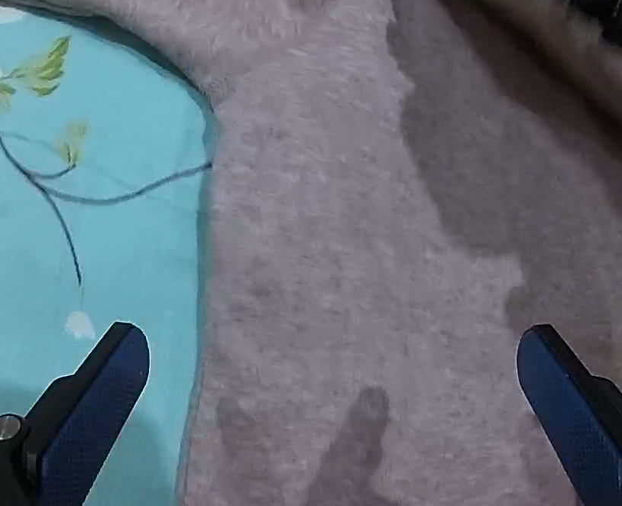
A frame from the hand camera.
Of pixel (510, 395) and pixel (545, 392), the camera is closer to pixel (545, 392).
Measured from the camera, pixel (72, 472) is 73mm away.
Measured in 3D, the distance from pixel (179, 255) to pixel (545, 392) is 133mm.
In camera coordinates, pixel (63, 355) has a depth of 158mm.
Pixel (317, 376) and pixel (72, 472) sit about 102mm from each other.
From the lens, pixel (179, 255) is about 174mm away.
